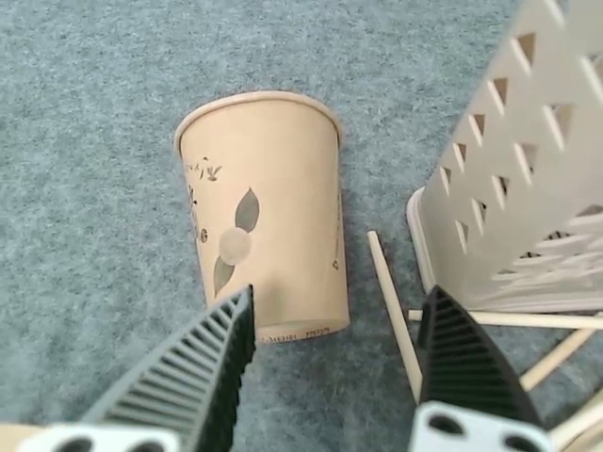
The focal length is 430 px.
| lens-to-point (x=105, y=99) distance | 24.9 cm |
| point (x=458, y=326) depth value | 10.3 cm |
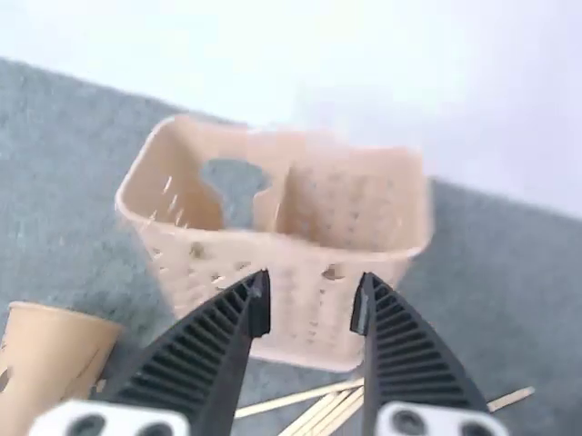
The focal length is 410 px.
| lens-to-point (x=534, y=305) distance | 33.9 cm |
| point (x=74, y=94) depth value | 46.2 cm |
